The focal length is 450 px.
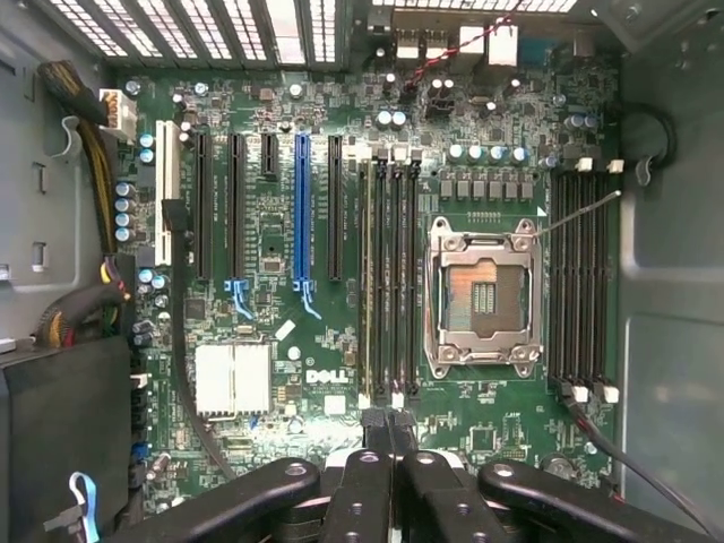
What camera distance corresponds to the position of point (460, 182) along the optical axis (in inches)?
10.95

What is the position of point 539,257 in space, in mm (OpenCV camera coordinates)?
(115, -13, 288)

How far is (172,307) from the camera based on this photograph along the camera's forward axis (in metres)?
0.265

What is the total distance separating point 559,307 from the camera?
288 millimetres

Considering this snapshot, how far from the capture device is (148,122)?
27.5 centimetres

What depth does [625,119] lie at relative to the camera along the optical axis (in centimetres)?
28.8

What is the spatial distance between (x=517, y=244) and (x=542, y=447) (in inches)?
5.29

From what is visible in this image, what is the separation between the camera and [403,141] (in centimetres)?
28.3

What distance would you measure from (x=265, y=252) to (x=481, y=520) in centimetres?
22.4

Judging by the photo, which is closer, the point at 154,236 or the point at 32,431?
the point at 32,431

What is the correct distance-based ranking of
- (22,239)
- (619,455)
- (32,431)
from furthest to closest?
(619,455) → (22,239) → (32,431)

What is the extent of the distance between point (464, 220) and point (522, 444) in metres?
0.151

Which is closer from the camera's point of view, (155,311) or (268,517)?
(268,517)

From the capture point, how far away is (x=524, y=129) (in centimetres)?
28.8

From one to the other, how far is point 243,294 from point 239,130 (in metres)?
0.103

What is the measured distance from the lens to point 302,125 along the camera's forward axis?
0.918 feet

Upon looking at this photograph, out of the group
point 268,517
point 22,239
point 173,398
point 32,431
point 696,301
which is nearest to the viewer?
point 268,517

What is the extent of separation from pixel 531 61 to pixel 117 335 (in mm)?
304

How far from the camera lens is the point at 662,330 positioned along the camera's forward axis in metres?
0.256

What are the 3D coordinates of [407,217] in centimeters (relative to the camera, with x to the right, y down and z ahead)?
(3.0, -3.8, 28.2)

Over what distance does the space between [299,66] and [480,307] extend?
18.9 cm

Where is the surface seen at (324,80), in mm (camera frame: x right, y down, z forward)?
(-23, -124, 281)

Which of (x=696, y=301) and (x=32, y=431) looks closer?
(x=32, y=431)
